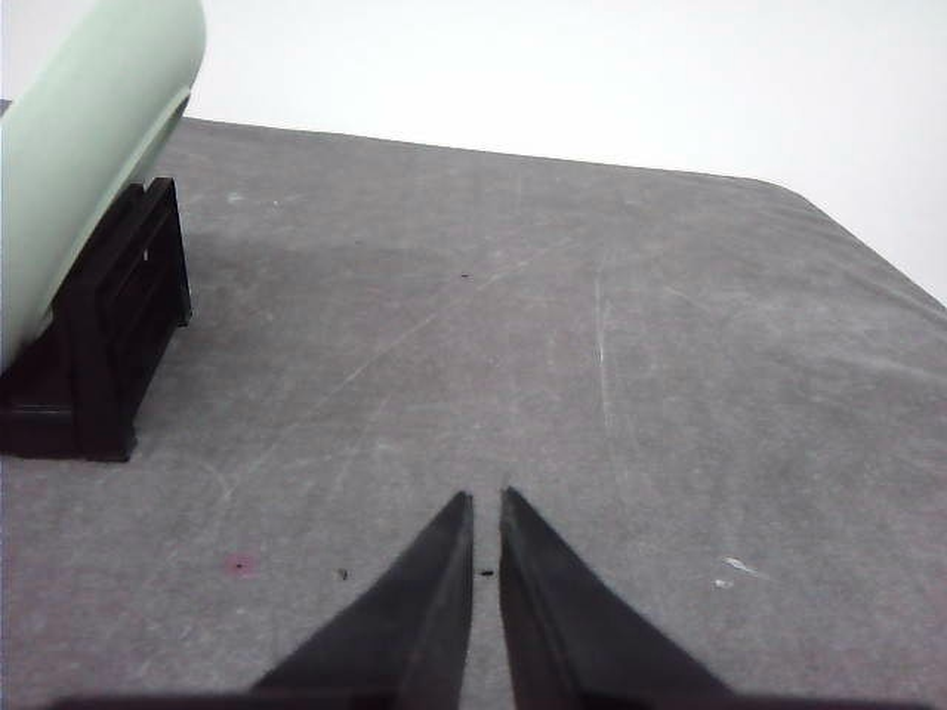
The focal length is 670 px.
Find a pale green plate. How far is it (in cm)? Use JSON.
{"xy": [82, 164], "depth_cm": 20.0}
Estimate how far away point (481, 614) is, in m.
0.237
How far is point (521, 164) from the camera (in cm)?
67.7
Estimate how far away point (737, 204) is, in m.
0.666
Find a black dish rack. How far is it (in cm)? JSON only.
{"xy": [104, 333], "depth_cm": 24.7}
